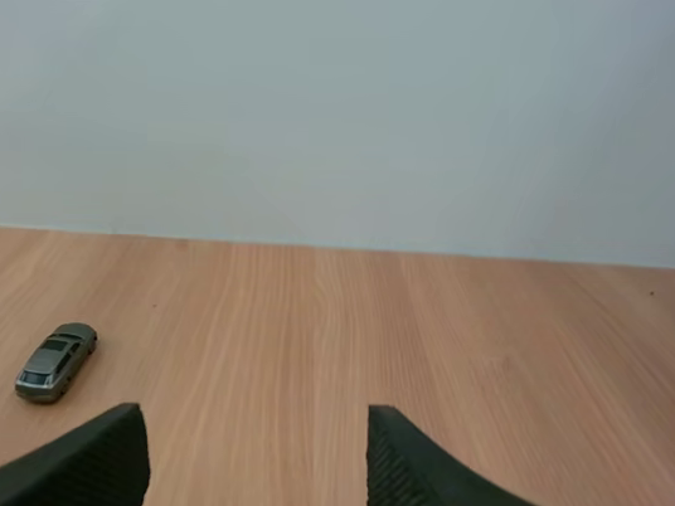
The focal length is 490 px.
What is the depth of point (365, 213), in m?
0.480
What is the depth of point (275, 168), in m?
0.455
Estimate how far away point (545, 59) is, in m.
0.404
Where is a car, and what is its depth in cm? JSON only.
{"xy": [47, 375], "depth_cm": 29.0}
